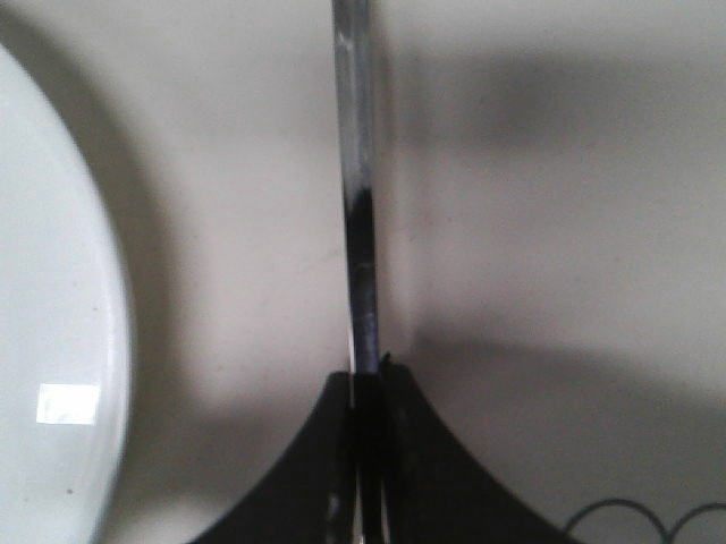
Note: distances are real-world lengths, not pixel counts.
Quick check: how far is pixel 404,370 from pixel 106,516? Roughly is fine.
Answer:
76 mm
In this picture, how far from the camera is pixel 205,506? Roughly is fine.
Answer:
126 mm
Estimate the true distance between pixel 424,400 and pixel 205,506. Roughly is fine.
Answer:
62 mm
